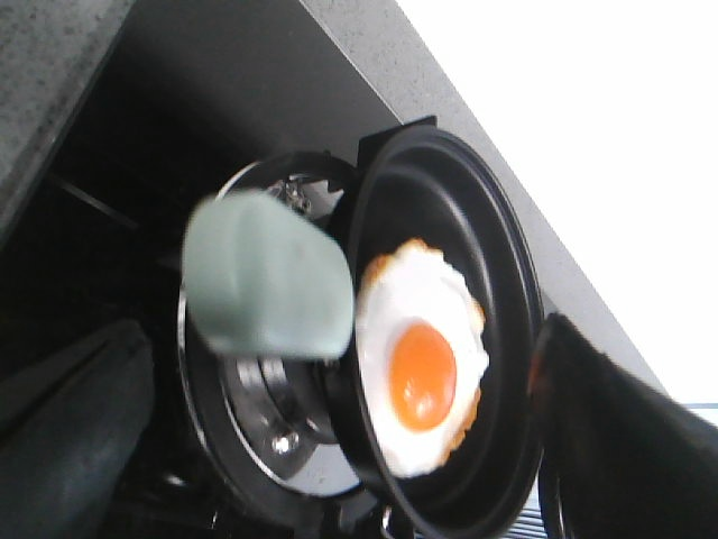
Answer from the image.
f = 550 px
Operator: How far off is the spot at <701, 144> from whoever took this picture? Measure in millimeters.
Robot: Around 496 mm.
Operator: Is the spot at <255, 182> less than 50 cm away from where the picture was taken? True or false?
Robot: true
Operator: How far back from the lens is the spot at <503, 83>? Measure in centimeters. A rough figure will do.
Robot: Maybe 48 cm.
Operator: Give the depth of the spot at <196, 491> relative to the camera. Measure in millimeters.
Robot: 213 mm, roughly.
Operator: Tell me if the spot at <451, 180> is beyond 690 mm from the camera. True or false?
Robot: false
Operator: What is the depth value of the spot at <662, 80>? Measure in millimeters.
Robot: The spot at <662, 80> sits about 445 mm away.
